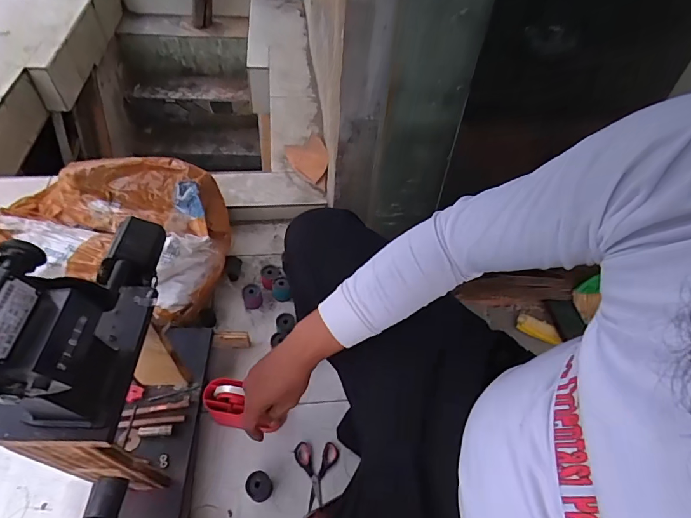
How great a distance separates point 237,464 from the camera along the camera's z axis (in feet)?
2.531

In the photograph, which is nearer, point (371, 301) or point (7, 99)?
point (371, 301)

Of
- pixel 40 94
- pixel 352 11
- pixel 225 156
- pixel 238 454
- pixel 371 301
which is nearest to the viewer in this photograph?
pixel 371 301

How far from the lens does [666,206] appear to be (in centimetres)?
24.9

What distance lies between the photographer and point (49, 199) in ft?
3.287

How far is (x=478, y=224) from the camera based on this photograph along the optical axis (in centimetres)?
44.0

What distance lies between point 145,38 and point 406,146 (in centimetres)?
212.6

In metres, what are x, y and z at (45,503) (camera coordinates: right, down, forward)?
(-0.531, 0.432, 0.722)

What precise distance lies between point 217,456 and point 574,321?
86.2 cm

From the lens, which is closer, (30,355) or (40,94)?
(30,355)

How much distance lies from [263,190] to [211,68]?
1.637 m

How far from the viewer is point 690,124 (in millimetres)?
245

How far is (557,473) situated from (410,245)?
0.283m

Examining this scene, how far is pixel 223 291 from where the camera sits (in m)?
0.986

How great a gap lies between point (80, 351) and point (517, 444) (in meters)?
0.453

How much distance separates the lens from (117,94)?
2068 mm

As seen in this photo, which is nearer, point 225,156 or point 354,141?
point 354,141

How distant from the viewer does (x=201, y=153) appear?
7.745 ft

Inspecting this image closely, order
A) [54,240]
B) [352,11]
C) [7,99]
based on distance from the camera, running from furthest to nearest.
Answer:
[7,99] → [54,240] → [352,11]

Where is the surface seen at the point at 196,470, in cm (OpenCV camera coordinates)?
(-27.8, 39.4, 76.1)

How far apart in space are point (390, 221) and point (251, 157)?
1.701m

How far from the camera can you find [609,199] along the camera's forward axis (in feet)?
0.934

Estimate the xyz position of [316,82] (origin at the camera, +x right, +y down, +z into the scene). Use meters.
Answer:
(-0.101, -0.620, 1.430)
